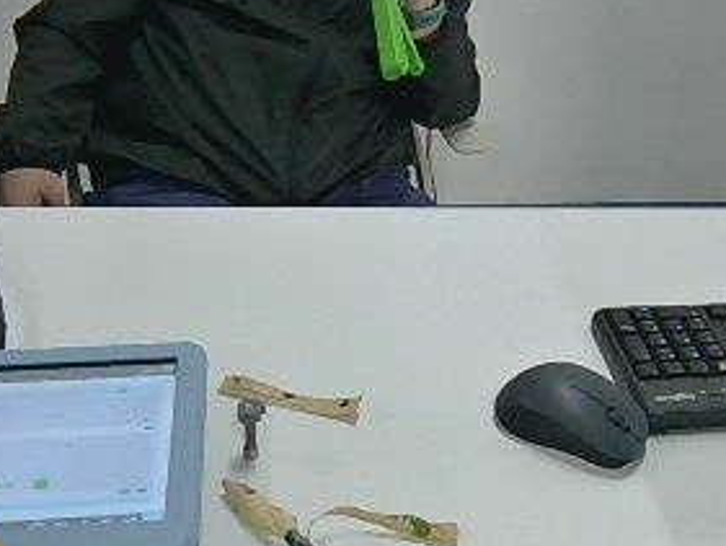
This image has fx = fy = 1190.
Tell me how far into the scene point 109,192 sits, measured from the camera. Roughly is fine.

It's 151cm away.

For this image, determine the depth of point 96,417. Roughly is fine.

Its depth is about 77cm.

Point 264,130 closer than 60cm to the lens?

no

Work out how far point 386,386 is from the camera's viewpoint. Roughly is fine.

I'd estimate 85cm.

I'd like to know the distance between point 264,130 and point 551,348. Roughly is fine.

I get 68cm.

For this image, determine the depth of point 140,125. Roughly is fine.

It's 152cm away.

